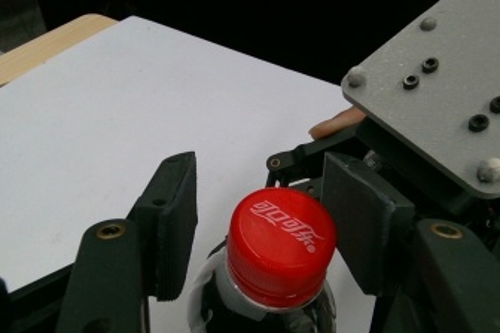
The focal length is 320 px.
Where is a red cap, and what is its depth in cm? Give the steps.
Pixel: (283, 235)
Endpoints: (268, 306), (291, 189)
Span in the image = √((291 - 268)² + (306 - 189)²) = 119 px
True span ≈ 3.4 cm
Distance = focal length × true span / span in the image = 320 × 3.4 / 119 = 9.1 cm
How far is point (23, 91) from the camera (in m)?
0.40
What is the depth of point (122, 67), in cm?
45.6
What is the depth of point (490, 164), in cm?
9.1
